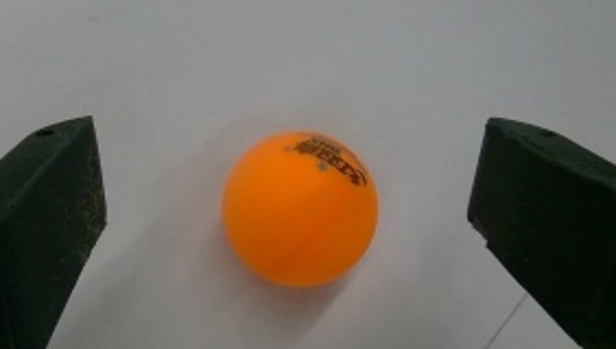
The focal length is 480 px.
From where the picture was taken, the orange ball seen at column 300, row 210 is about 4.2in away.
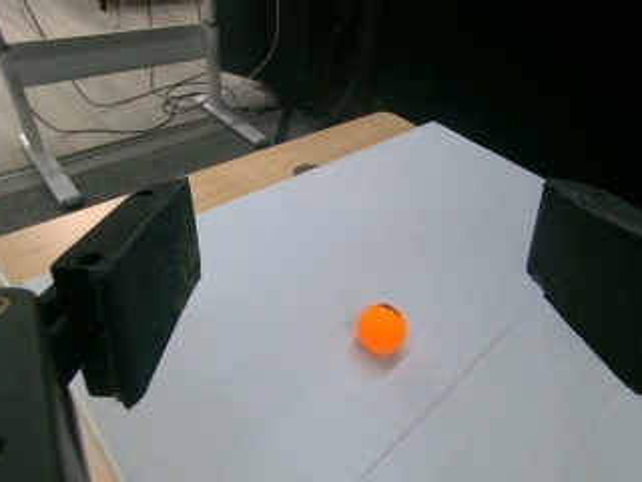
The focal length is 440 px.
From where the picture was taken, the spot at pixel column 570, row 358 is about 14.6in away.
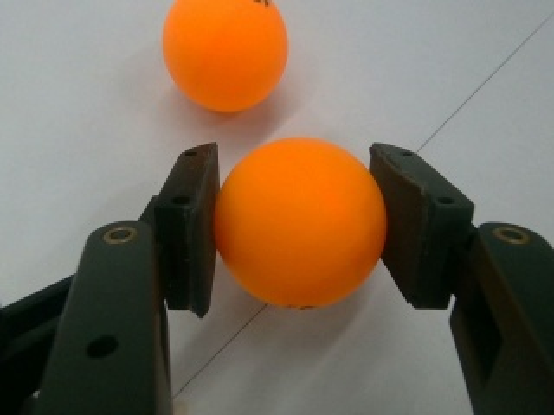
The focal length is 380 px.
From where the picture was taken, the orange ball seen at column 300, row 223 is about 2.9in away.
